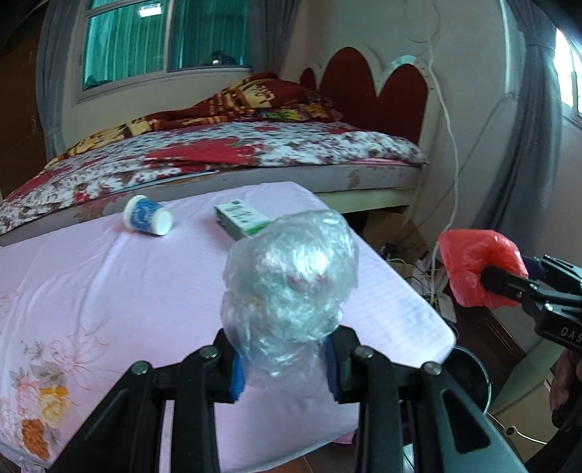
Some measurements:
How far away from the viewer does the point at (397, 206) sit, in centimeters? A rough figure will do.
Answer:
106 centimeters.
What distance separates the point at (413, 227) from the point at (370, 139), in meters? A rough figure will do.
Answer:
0.47 meters.
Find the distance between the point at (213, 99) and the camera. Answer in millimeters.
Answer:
1437 millimeters.
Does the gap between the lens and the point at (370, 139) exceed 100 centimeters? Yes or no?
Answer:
No.
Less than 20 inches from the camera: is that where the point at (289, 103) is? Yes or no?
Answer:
No.
